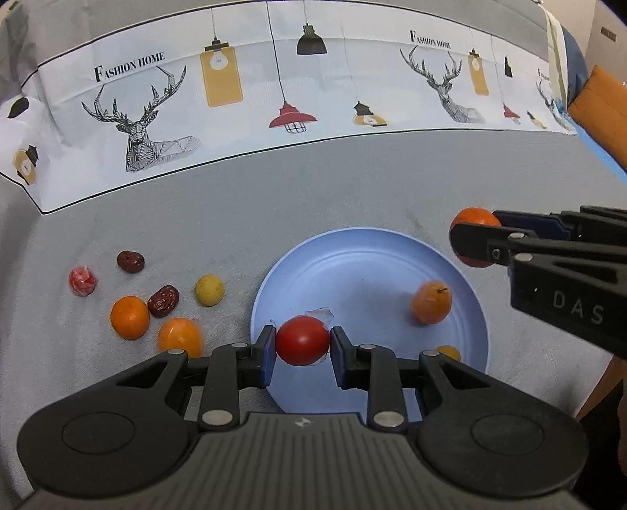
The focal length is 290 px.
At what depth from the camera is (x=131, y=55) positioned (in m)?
0.33

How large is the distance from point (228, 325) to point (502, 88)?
2.867 feet

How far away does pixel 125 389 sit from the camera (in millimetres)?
63

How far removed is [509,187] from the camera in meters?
0.38

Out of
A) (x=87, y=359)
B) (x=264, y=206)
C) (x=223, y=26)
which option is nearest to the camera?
(x=87, y=359)

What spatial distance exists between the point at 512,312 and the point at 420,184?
206mm

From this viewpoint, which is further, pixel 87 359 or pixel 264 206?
pixel 264 206

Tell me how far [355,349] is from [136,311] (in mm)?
195

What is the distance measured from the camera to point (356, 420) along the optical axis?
60 millimetres

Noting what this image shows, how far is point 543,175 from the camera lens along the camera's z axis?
423mm

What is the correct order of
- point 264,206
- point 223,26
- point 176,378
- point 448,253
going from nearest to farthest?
point 176,378
point 448,253
point 264,206
point 223,26

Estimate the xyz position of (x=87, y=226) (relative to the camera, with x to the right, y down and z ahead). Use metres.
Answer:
(-0.283, -0.048, 0.300)

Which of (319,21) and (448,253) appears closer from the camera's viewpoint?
(448,253)

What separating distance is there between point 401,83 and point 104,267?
0.60 meters

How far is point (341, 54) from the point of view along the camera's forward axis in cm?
44.0

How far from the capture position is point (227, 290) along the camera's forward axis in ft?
0.86

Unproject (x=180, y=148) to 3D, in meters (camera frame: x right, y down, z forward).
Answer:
(-0.192, -0.175, 0.393)

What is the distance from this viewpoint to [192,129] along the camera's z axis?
408 millimetres

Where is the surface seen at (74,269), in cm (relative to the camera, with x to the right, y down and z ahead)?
(-23.7, 0.6, 22.9)

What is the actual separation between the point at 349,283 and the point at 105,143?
1.474 ft

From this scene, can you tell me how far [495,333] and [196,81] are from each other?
0.55 metres

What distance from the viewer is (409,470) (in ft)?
0.14

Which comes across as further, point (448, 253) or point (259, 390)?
point (448, 253)
